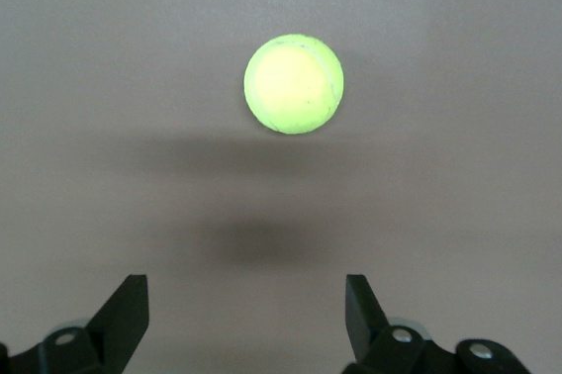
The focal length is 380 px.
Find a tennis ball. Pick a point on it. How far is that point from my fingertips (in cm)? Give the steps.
Where the fingertips would meet: pixel (247, 285), depth ~ 16.4 cm
Tennis ball: pixel (293, 77), depth ~ 23.2 cm
Forward = object depth - fingertip depth = 23.2 - 16.4 = 6.8 cm
Right of the fingertips ~ 2.4 cm
Down from the fingertips ~ -10.0 cm
Total distance = sqrt(forward**2 + right**2 + down**2) = sqrt(6.8**2 + 2.4**2 + (-10.0)**2) = 12.3 cm
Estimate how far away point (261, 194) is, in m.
0.30
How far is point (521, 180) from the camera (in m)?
0.30
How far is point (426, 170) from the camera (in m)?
0.30
